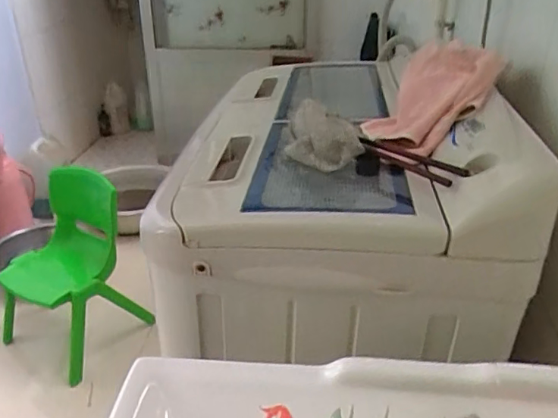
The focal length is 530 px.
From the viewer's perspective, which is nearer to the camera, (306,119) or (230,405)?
(230,405)

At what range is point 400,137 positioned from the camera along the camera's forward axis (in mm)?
695

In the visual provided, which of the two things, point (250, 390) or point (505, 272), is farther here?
point (505, 272)

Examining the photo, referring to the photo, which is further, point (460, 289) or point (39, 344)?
point (39, 344)

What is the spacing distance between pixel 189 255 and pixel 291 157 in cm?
21.6

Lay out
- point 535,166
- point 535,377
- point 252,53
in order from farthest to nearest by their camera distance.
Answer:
1. point 252,53
2. point 535,166
3. point 535,377

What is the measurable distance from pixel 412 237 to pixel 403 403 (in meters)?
0.161

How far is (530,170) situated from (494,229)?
69 millimetres

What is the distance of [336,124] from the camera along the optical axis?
652 millimetres

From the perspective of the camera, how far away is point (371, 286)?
1.857 ft

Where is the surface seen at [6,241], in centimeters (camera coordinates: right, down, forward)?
(-118.3, 14.3, 223.0)

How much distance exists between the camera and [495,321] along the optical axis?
0.571 metres

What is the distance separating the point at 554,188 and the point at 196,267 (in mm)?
370

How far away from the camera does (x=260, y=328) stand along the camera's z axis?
625 millimetres

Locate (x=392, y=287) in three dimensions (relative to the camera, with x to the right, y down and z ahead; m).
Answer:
(0.120, 0.083, 0.563)

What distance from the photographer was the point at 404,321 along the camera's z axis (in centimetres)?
58.9

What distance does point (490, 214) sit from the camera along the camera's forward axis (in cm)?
52.0

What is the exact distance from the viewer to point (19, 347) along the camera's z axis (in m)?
1.848

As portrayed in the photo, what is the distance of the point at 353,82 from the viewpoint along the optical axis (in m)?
1.211

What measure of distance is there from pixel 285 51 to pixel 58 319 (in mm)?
1352

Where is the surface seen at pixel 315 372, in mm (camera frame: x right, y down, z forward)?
(33, 152, 488)

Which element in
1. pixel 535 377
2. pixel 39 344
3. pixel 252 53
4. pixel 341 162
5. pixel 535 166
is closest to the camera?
pixel 535 377

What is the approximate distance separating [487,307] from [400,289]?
0.092m
